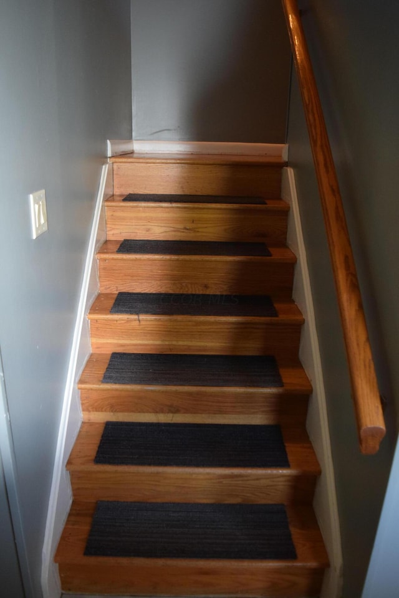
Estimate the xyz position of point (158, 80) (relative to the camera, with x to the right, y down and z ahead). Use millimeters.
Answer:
(-278, -1468, 3018)

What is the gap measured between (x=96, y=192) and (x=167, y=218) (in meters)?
0.35

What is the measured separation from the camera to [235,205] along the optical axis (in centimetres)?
208

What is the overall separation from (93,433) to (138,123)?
7.36 ft

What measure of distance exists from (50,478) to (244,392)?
2.27ft

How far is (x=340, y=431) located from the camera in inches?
53.2

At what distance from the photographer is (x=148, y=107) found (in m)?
3.07

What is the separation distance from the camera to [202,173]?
2.32m

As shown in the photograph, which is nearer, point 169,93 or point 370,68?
point 370,68

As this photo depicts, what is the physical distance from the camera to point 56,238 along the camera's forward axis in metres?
1.40

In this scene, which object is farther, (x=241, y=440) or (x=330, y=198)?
(x=241, y=440)

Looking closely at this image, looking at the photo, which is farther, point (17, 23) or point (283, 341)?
point (283, 341)

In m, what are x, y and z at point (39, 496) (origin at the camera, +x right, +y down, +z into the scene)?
(-0.45, 0.56, 1.27)

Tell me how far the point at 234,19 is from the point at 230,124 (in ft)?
2.10

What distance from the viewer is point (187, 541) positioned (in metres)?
1.38

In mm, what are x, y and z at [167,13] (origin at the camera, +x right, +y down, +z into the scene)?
(-208, -1856, 2924)

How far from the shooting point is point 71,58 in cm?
156

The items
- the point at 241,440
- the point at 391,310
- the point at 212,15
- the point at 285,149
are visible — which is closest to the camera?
the point at 391,310

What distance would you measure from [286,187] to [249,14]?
1.49 meters

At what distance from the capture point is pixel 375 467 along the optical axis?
1.10 metres

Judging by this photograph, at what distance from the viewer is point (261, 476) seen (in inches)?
57.7

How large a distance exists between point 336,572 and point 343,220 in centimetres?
100

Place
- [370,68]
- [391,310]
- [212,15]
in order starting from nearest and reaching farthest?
1. [391,310]
2. [370,68]
3. [212,15]
